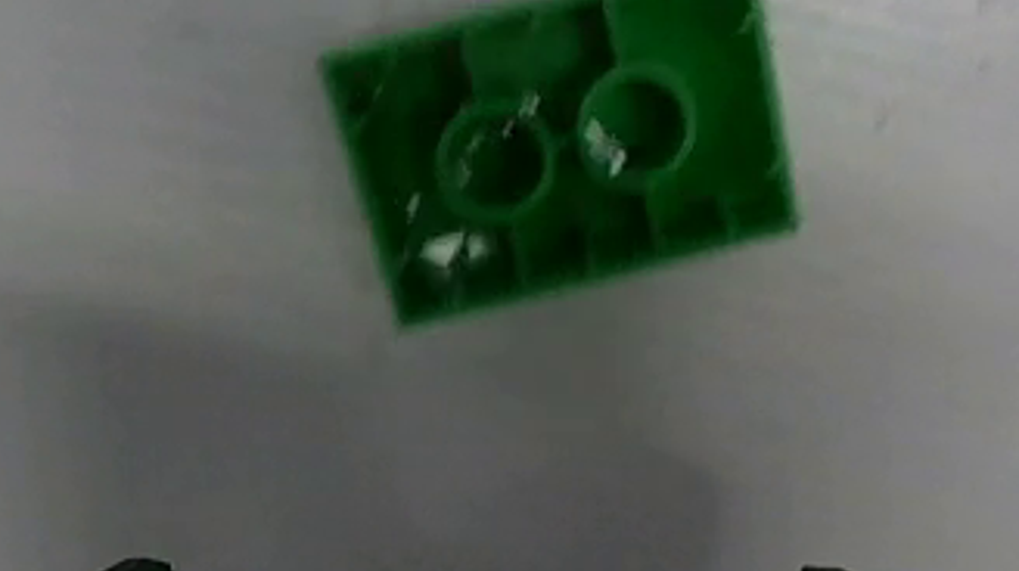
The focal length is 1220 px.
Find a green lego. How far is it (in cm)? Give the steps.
Position in the image: (585, 134)
Opposite edges: (362, 193), (771, 87)
Span in the image = √((771 − 362)² + (193 − 87)²) = 423 px
Real span ≈ 4.8 cm
Distance = focal length × real span ÷ span in the image = 1220 × 4.8 ÷ 423 = 13.8 cm
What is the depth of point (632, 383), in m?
0.170
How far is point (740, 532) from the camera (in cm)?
18.0
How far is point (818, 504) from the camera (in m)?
0.178
